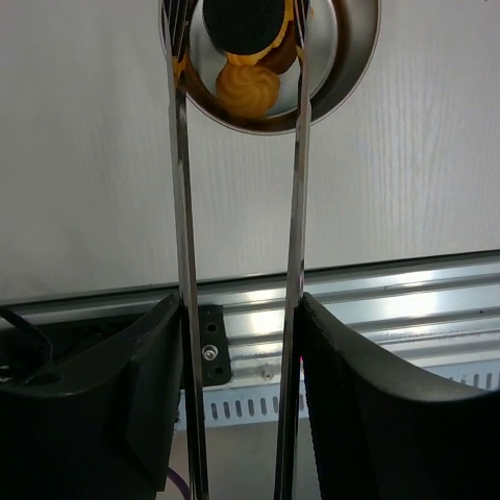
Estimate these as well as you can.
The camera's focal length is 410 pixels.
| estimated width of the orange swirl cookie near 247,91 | 4.1 centimetres |
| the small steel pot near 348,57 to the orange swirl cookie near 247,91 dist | 6.5 centimetres |
